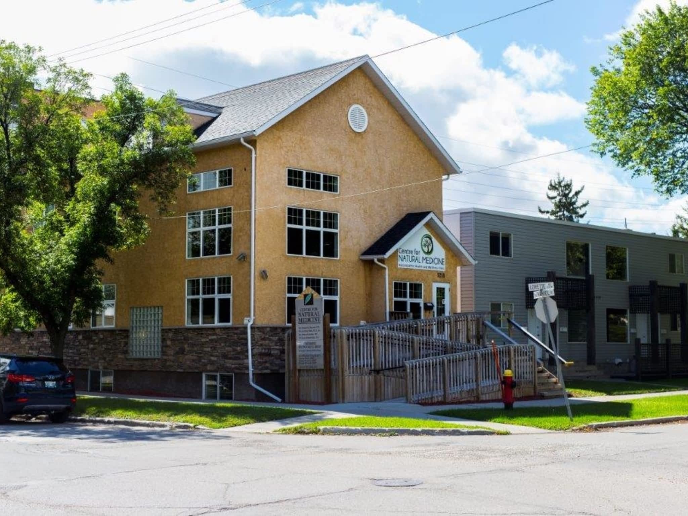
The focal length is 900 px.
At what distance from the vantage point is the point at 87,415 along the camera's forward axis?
22.2 metres

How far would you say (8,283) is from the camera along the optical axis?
2684 cm

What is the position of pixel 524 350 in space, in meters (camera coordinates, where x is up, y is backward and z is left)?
(-2.81, -27.33, -5.47)

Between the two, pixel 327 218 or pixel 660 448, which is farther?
pixel 327 218

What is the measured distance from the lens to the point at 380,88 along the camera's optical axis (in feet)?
103

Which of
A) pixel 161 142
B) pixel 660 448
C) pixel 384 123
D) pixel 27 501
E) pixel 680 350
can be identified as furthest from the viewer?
pixel 680 350

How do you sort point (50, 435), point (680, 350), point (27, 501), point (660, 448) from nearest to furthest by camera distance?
point (27, 501) < point (660, 448) < point (50, 435) < point (680, 350)

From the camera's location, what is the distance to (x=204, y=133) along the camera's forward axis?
2942 cm

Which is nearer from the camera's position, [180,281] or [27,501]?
[27,501]

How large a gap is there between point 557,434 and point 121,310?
18.3m

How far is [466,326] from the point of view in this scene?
29562 millimetres

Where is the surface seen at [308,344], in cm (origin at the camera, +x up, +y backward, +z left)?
(-236, -2452, 96)

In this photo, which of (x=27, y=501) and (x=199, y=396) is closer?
(x=27, y=501)

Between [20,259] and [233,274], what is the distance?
6.21 metres

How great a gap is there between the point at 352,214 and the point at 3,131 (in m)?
11.0

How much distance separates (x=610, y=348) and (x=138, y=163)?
25.4 metres

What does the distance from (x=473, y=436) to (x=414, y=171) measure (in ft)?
53.9

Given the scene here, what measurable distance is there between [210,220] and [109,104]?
15.3 ft

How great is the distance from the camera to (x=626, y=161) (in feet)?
135

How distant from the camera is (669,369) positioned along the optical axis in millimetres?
39438

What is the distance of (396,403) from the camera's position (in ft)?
77.7

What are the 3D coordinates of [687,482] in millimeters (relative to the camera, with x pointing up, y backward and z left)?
(-2728, -10930, -4176)

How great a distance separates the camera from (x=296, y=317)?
2486cm
